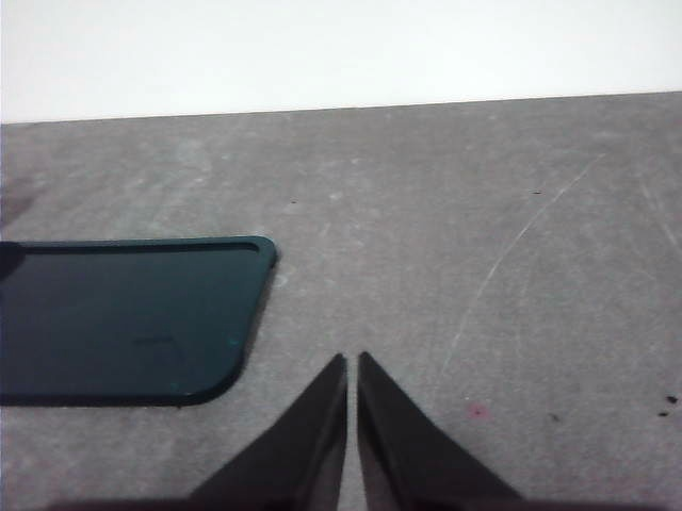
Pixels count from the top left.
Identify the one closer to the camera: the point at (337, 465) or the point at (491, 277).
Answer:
point at (337, 465)
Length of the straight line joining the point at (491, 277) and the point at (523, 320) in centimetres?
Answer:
4.7
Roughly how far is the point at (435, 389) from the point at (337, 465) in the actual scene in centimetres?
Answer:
16.7
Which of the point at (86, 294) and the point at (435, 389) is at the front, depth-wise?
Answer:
point at (435, 389)
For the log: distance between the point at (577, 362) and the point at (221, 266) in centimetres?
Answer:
24.7
